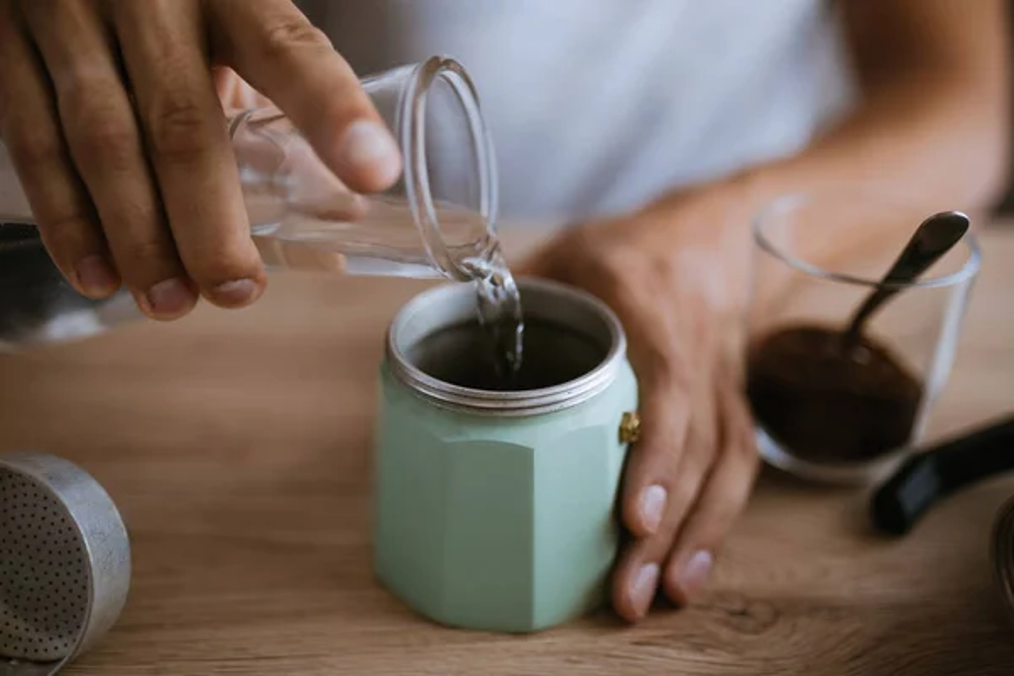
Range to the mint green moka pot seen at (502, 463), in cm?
44.3 centimeters
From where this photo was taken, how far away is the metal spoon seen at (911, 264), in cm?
49.2 centimeters
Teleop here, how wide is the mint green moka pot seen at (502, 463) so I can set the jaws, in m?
0.070 meters
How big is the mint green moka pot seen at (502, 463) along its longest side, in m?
0.102 meters
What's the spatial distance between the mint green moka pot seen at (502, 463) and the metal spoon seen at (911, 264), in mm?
149 millimeters
